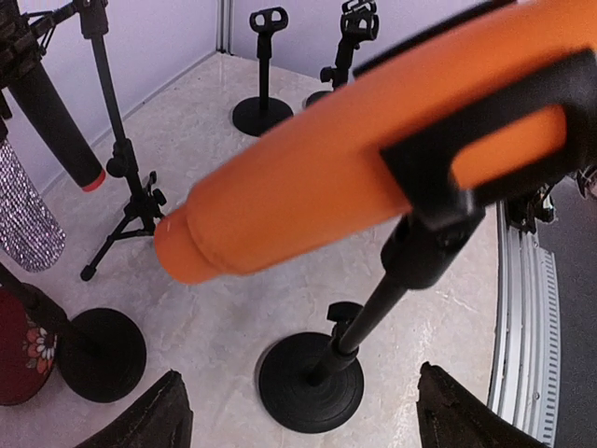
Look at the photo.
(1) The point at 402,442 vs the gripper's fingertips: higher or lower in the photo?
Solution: In the photo, the point at 402,442 appears lower than the gripper's fingertips.
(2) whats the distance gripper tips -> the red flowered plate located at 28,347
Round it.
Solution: It's 38 cm.
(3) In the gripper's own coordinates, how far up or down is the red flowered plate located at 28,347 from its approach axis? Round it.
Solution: Move 17 cm down.
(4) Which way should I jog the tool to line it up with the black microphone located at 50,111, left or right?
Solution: I'd say left.
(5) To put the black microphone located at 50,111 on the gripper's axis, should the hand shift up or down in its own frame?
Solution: Move the gripper up.
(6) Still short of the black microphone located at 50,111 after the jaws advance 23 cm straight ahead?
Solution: no
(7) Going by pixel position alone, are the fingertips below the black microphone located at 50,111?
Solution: Yes.
